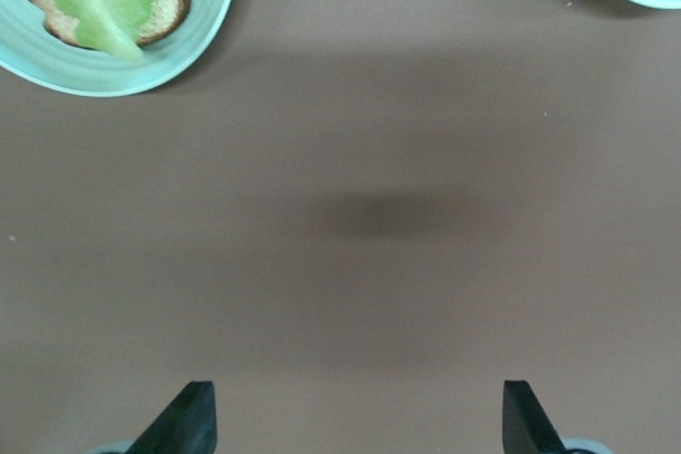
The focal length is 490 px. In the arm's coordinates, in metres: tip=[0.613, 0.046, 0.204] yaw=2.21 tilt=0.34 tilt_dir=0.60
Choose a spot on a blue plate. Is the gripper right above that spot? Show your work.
Blue plate: at (18, 43)
Going straight down, the gripper lands at: (379, 173)
Offset right in the picture ≈ -0.229 m
Offset up in the picture ≈ 0.097 m
Picture right, in the arm's axes = (cos(yaw), sin(yaw)) = (cos(2.21), sin(2.21)) = (-0.597, 0.803)
Picture up, in the arm's axes = (-sin(yaw), cos(yaw)) = (-0.803, -0.597)
Move = offset right × picture right + offset up × picture up = -0.229 × (-0.597, 0.803) + 0.097 × (-0.803, -0.597) = (0.059, -0.242) m
New position = tip + move = (0.613, 0.046) + (0.059, -0.242) = (0.672, -0.196) m
Distance to move = √(0.059² + (-0.242)²) = 0.249 m
Lined up (within 0.02 m)? 0.249 ≥ 0.02, so no
